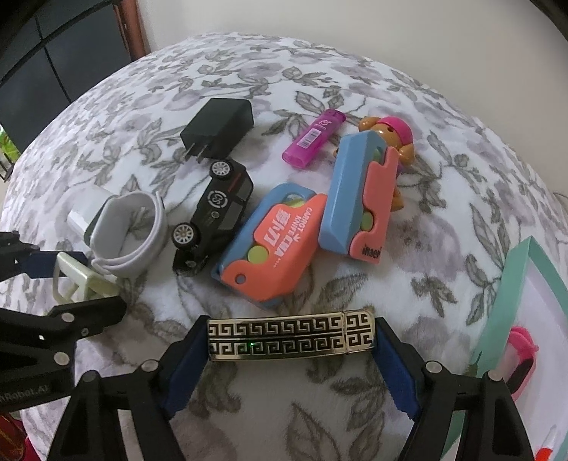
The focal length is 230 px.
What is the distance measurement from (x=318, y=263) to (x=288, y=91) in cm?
20.8

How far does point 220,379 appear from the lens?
100 mm

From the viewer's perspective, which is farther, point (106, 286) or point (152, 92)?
point (152, 92)

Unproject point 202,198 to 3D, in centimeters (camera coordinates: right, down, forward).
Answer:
(-4.3, -1.8, 11.8)

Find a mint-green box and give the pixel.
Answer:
(513, 292)

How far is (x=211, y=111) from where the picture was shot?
0.557ft

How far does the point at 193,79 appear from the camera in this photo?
277mm

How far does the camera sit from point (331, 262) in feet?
0.431

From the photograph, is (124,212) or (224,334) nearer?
(224,334)

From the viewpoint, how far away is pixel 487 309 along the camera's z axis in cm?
11.0

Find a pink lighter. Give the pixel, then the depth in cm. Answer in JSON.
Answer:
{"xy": [315, 137], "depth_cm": 17.2}

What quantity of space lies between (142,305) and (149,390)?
3.15 inches

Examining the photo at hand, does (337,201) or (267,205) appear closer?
(337,201)

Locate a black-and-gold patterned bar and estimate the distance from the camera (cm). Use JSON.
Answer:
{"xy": [290, 339], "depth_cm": 9.5}

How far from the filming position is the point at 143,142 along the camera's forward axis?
0.200 m

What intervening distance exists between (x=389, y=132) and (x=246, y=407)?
19.2cm

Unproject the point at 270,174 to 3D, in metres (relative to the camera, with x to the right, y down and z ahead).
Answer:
(-0.010, -0.040, 0.166)

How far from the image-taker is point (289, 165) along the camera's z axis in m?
0.170

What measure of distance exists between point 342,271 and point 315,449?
0.333 ft

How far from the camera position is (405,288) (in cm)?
12.2
